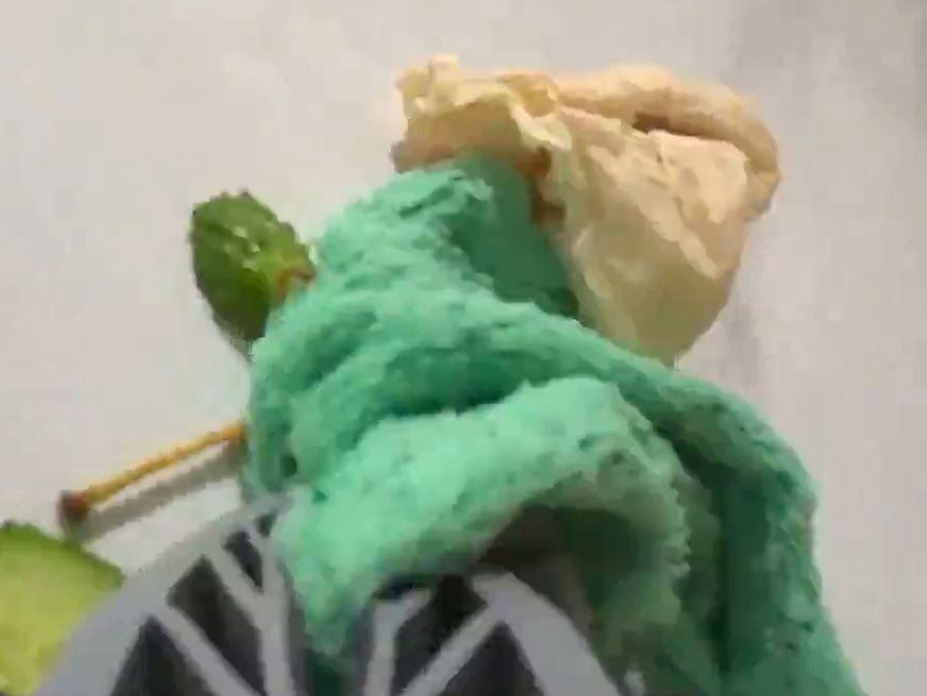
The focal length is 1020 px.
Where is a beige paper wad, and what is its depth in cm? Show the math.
Position in the image: (627, 185)
Edges: (397, 94), (747, 249)
Apparent span = sqrt((747 - 397)**2 + (249 - 94)**2) = 383 px
Real span ~ 5.9 cm
Depth = focal length * real span / apparent span = 1020 * 5.9 / 383 = 15.7 cm
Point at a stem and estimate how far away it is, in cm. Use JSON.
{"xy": [148, 471], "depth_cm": 11.3}
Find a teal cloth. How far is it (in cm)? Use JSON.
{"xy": [482, 435], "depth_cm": 10.0}
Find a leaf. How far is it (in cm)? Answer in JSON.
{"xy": [245, 250], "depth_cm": 13.5}
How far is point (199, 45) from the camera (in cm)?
16.0
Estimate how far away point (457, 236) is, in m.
0.14
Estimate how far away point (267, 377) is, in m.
0.12
